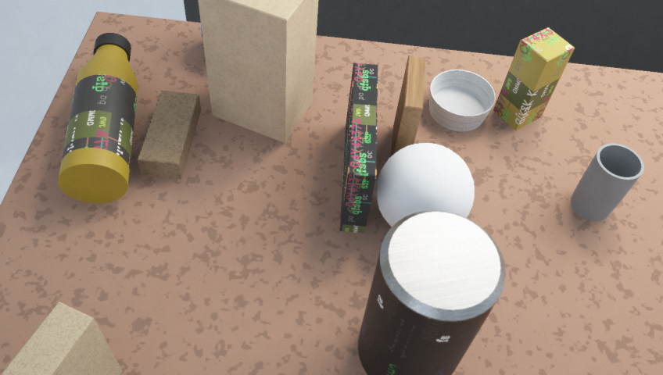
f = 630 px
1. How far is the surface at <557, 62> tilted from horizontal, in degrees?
90
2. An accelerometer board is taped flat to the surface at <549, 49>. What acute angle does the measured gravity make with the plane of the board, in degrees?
90
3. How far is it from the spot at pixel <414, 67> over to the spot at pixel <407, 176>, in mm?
94
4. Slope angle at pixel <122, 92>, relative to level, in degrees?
47
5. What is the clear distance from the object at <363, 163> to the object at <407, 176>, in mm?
5
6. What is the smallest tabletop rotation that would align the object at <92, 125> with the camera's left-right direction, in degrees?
84
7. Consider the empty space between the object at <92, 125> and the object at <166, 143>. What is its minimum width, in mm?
5
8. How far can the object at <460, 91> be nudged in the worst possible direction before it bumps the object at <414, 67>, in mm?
23
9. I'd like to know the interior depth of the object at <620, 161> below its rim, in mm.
53
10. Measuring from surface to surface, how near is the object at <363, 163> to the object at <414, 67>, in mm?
18
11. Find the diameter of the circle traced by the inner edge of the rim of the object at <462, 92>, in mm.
55
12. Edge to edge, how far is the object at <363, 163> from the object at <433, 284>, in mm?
62
